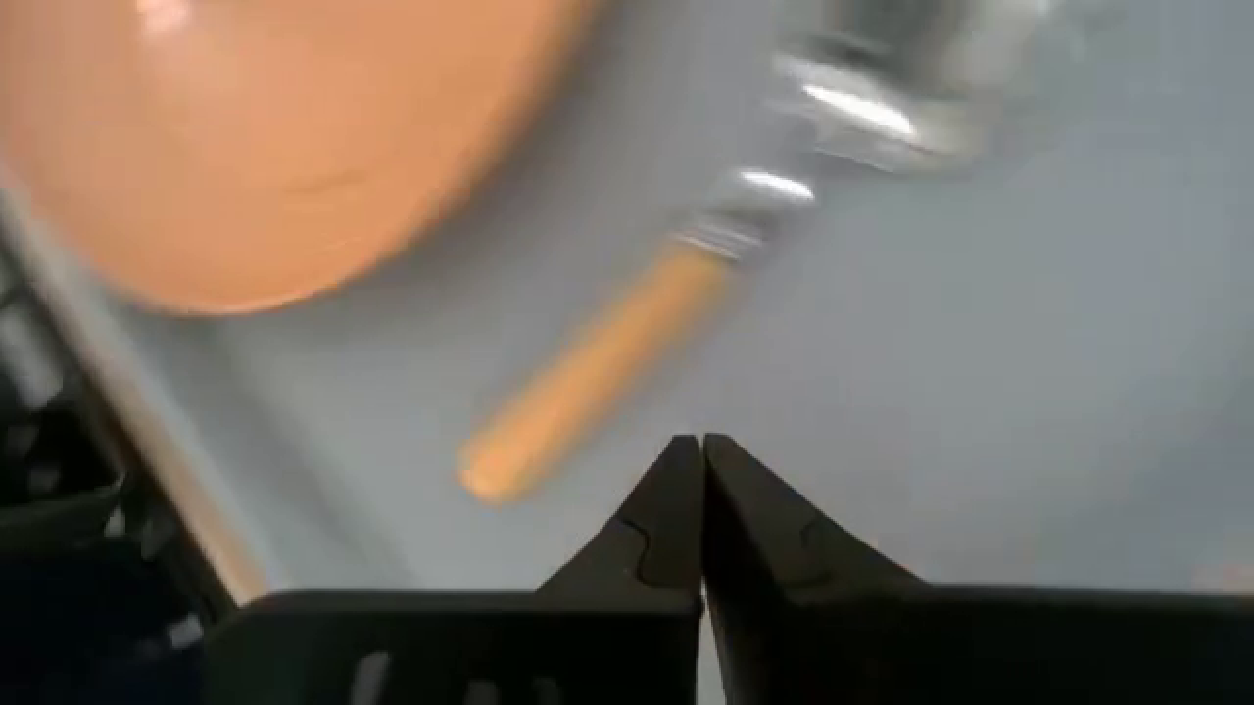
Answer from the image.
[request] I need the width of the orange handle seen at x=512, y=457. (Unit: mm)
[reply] 19 millimeters wide.
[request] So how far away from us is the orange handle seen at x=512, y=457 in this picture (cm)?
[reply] It's about 18.6 centimeters away.
